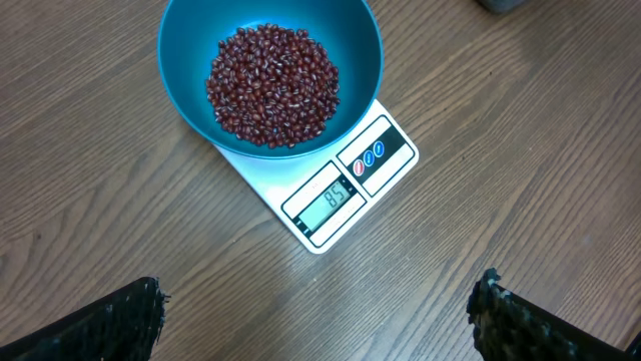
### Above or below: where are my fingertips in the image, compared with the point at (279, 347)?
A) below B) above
B)

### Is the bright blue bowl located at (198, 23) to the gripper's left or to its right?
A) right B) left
B)

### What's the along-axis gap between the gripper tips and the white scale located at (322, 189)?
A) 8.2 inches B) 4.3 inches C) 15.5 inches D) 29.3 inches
A)

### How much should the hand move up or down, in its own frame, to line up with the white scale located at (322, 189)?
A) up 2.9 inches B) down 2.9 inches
B)

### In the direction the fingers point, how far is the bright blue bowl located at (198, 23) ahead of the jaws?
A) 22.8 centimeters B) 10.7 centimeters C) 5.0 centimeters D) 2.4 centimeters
A)

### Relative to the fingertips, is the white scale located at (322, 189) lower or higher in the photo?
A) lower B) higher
B)

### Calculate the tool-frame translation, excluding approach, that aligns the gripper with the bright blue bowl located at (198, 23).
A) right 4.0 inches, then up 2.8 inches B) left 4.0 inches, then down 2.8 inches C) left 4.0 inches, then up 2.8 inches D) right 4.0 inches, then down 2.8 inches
C)

